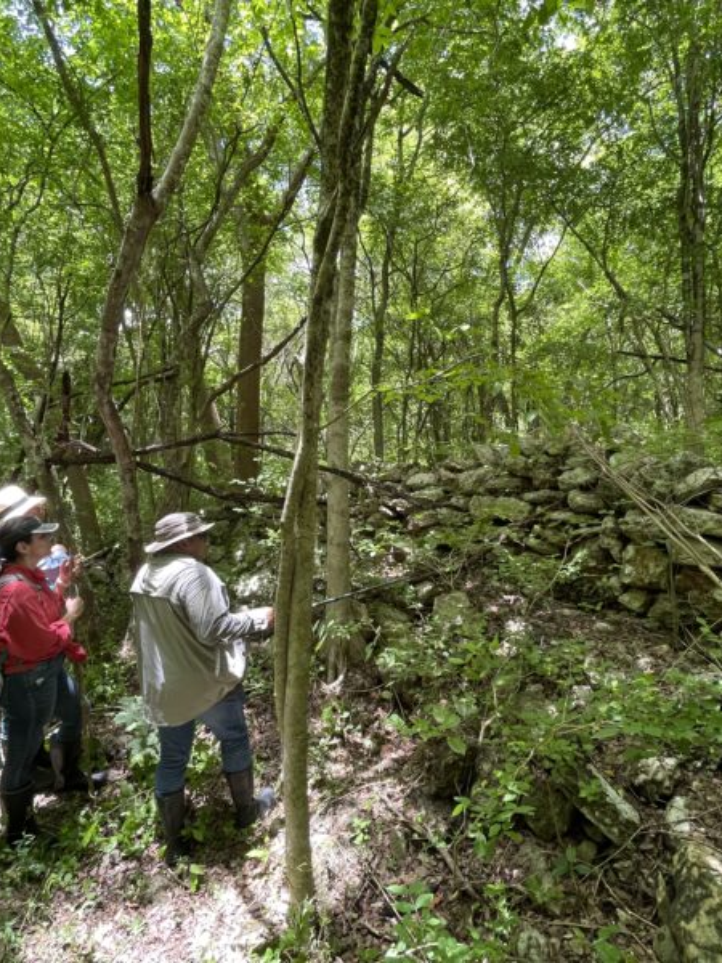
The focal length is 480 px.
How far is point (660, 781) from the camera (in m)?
2.613
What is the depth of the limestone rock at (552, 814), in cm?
263.5
